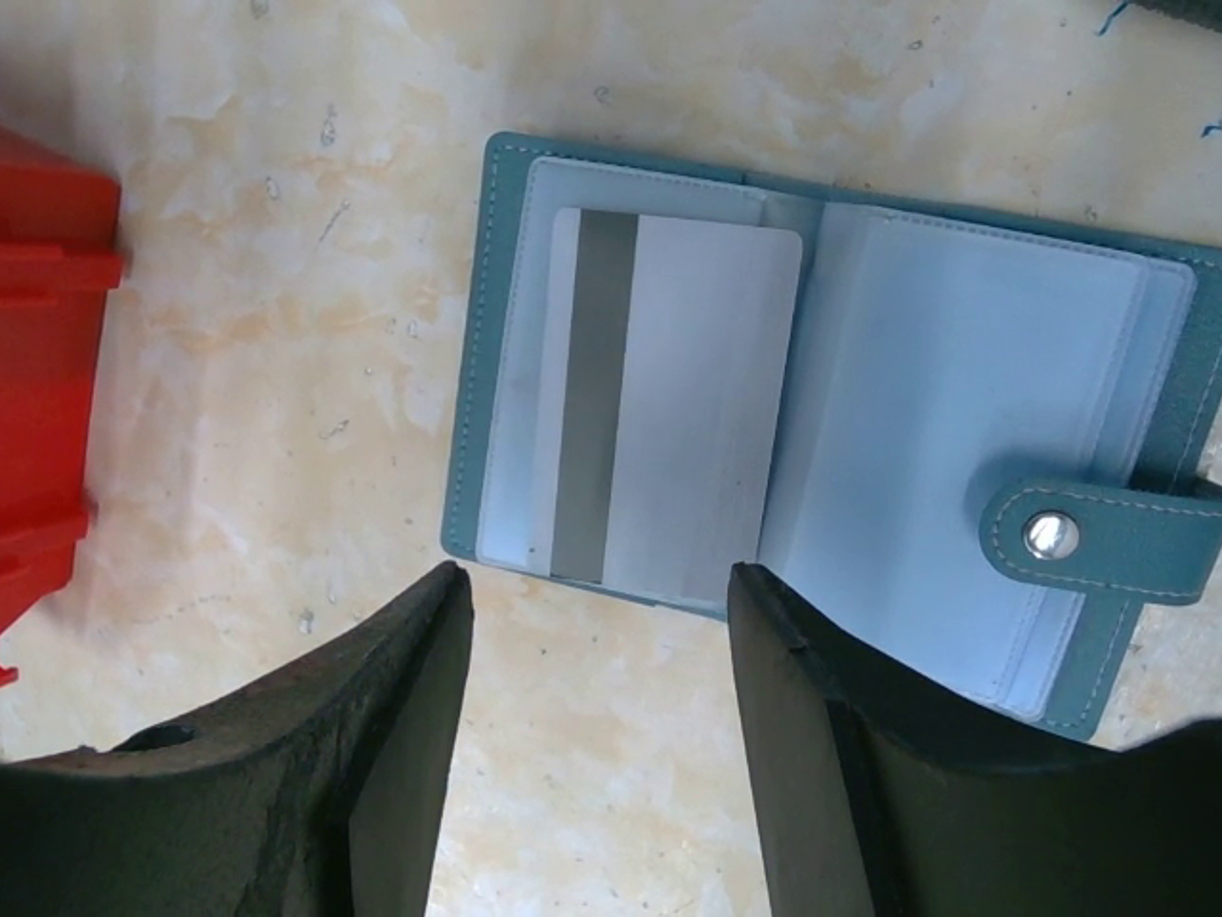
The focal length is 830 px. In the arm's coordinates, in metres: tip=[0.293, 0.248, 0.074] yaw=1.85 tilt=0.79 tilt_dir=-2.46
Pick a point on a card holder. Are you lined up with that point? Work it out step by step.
Card holder: at (1173, 291)
Going straight down, the gripper lands at: (678, 524)
Gap right in the image ≈ 0.095 m
Gap up in the image ≈ 0.052 m
Image right, in the arm's axes = (cos(yaw), sin(yaw)) = (cos(1.85), sin(1.85)) = (-0.276, 0.961)
Image up, in the arm's axes = (-sin(yaw), cos(yaw)) = (-0.961, -0.276)
Move = gap right × image right + gap up × image up = 0.095 × (-0.276, 0.961) + 0.052 × (-0.961, -0.276) = (-0.076, 0.077) m
Target = tip + move = (0.293, 0.248) + (-0.076, 0.077) = (0.217, 0.325) m
Length of the move = √((-0.076)² + 0.077²) = 0.108 m
Lined up (within 0.02 m)? 0.108 ≥ 0.02, so no
